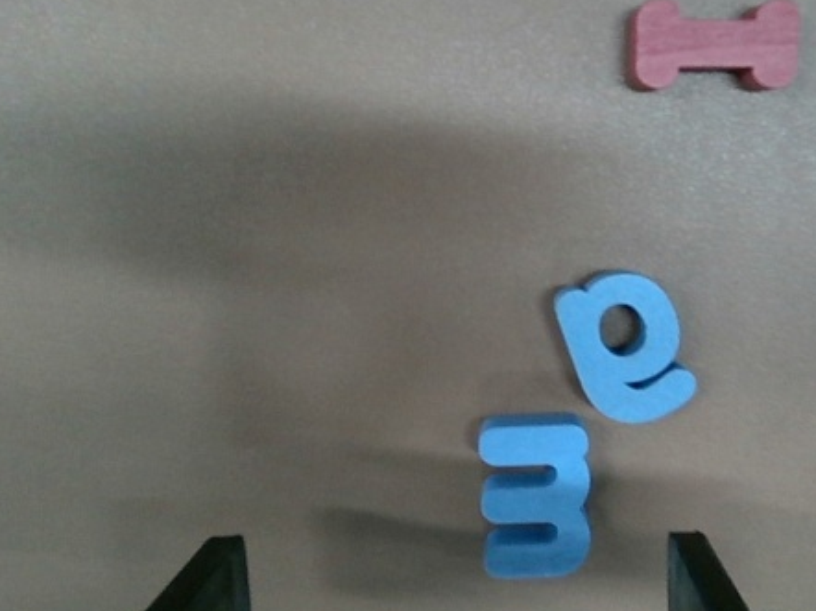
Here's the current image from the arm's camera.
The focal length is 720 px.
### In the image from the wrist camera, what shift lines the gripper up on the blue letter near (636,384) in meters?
right by 0.039m and up by 0.039m

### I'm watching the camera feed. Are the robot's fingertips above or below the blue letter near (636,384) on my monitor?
below

